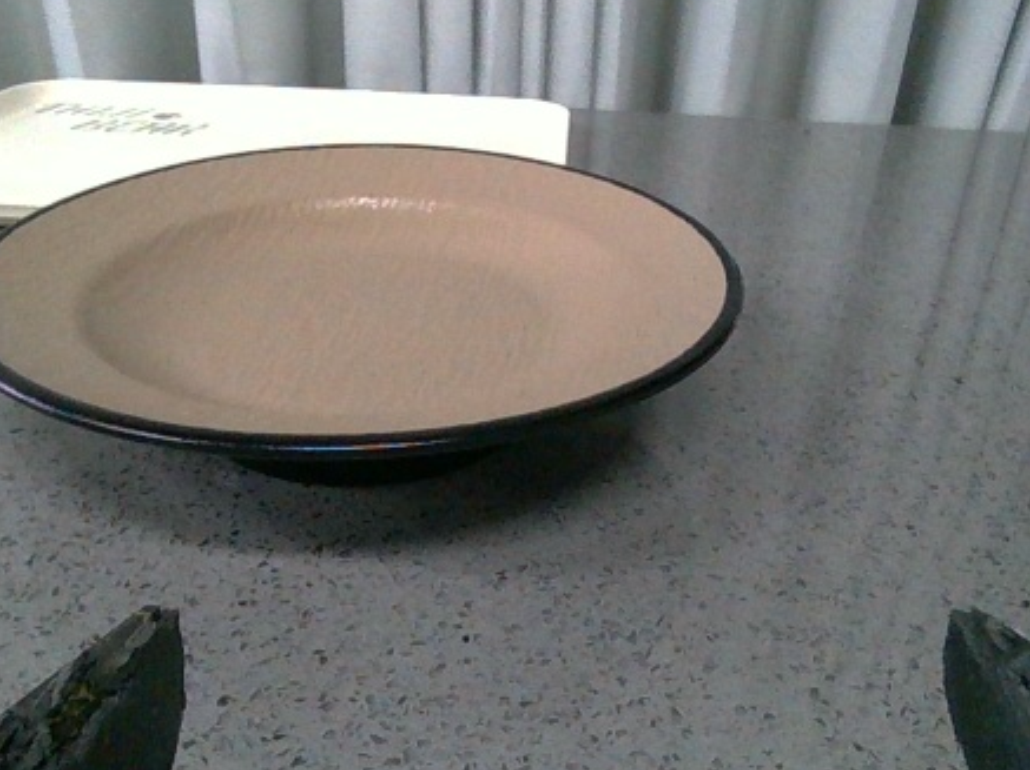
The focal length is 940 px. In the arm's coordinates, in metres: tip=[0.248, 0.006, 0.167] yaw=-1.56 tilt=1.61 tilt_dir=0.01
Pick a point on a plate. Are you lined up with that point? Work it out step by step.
Plate: pixel (345, 300)
Spot straight below the gripper: below the picture
Error right in the picture ≈ -0.053 m
Error up in the picture ≈ 0.225 m
Picture right, in the arm's axes = (cos(yaw), sin(yaw)) = (cos(-1.56), sin(-1.56)) = (0.011, -1.000)
Picture up, in the arm's axes = (-sin(yaw), cos(yaw)) = (1.000, 0.011)
Move = error right * picture right + error up * picture up = -0.053 * (0.011, -1.000) + 0.225 * (1.000, 0.011) = (0.224, 0.055) m
Target = tip + move = (0.248, 0.006) + (0.224, 0.055) = (0.472, 0.061) m
Distance to move = sqrt(0.224^2 + 0.055^2) = 0.231 m
Lined up (within 0.02 m)? 0.231 >= 0.02, so no
